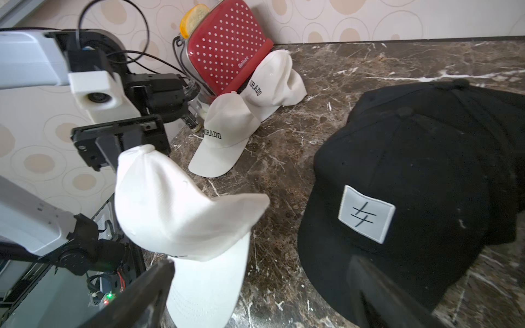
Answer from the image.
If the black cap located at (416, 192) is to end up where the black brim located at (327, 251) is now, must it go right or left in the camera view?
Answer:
left
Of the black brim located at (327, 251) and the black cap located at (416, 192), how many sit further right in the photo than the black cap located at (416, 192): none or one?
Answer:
none
